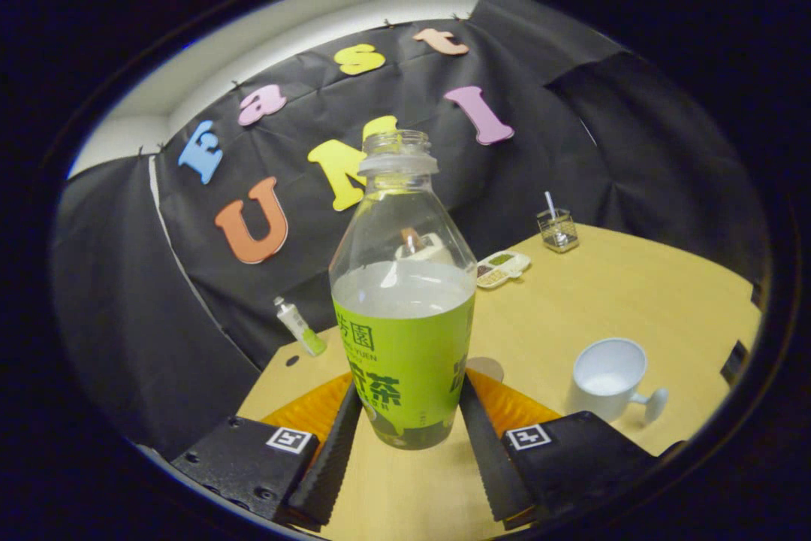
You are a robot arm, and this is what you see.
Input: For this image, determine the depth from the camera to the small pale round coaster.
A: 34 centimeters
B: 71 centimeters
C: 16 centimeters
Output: A
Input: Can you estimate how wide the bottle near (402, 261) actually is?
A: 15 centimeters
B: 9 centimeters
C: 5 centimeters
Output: C
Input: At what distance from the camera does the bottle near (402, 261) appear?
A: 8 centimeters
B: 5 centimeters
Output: A
